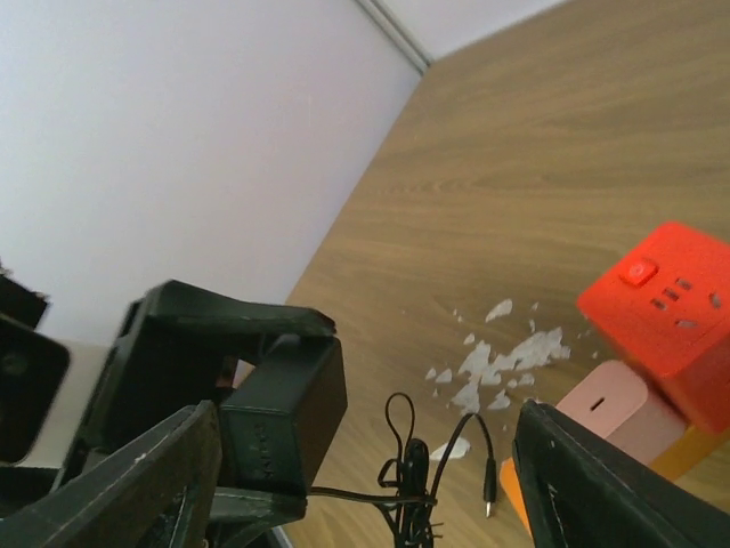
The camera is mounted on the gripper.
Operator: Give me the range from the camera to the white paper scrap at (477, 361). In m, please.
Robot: 0.365 metres
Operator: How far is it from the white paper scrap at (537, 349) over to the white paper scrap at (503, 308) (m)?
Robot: 0.055 metres
